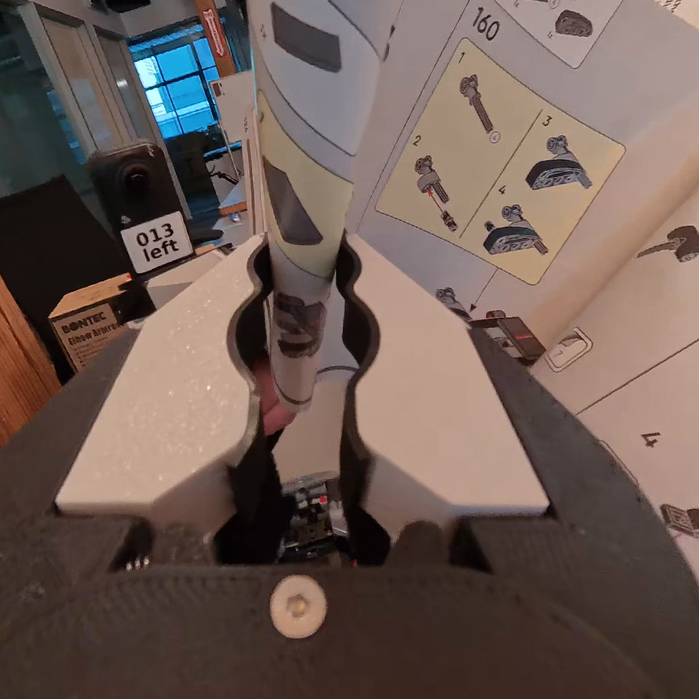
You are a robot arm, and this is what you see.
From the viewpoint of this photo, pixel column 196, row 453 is 0.071 m away.
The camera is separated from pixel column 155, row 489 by 0.066 m.
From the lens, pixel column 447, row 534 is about 0.069 m away.
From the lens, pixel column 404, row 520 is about 0.076 m away.
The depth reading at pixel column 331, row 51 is 0.073 m.
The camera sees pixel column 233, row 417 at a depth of 0.076 m.
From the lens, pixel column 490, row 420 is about 0.080 m away.
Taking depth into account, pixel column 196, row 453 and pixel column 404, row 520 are 0.032 m apart.
